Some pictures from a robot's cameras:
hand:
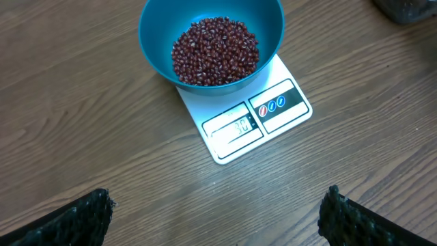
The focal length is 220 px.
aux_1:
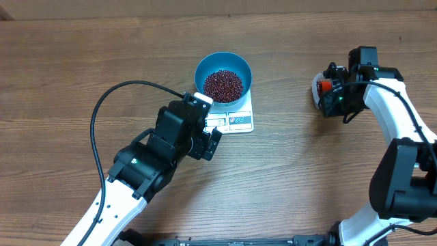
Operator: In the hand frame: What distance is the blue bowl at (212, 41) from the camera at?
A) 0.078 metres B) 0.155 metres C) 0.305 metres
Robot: C) 0.305 metres
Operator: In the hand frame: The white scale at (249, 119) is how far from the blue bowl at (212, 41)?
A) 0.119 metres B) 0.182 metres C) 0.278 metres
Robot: A) 0.119 metres
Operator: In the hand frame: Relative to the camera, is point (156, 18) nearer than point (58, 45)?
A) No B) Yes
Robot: B) Yes
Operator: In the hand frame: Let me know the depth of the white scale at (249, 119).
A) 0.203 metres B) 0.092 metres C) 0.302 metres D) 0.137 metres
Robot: C) 0.302 metres
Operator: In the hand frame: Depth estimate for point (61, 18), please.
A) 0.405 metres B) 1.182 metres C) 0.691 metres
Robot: A) 0.405 metres
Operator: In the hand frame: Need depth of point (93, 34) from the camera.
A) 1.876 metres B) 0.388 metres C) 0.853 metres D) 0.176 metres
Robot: B) 0.388 metres
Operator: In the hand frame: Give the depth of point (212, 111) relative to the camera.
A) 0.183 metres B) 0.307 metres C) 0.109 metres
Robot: B) 0.307 metres
